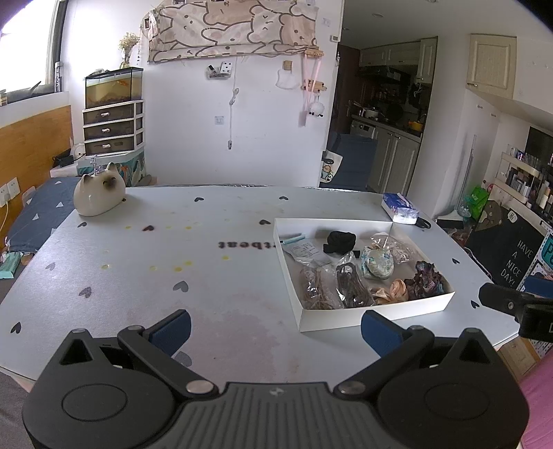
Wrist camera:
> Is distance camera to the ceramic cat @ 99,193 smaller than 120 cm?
Yes
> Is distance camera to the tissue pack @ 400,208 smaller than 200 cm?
Yes
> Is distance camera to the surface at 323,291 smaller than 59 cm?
Yes
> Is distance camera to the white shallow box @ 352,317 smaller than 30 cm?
No
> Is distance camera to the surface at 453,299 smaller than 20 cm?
No
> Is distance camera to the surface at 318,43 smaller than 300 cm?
Yes
